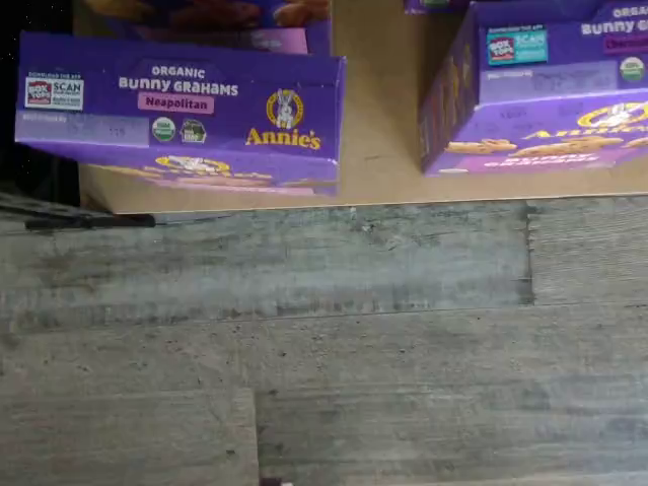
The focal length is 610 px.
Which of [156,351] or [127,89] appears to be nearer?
[127,89]

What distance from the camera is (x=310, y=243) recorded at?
528mm

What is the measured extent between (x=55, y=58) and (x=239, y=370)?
0.326 m

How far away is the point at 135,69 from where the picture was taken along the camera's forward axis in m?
0.258

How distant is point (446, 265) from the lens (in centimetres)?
52.1

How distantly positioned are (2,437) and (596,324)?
51.6 centimetres

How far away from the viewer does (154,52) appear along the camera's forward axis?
0.258 m

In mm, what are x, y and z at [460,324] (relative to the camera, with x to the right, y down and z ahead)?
(116, 69, 517)

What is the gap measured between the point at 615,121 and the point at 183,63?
20.0cm

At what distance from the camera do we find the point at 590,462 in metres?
0.506

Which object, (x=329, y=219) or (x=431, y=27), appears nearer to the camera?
(x=431, y=27)

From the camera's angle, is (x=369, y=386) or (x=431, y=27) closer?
(x=431, y=27)

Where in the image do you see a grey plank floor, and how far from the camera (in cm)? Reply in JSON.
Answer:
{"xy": [325, 344], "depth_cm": 52.2}

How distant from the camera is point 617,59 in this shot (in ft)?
0.833

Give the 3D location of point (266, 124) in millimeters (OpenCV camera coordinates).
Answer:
(-24, -50, 257)

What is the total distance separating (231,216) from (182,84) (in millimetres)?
280

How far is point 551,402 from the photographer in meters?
0.510

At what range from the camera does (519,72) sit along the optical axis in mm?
255
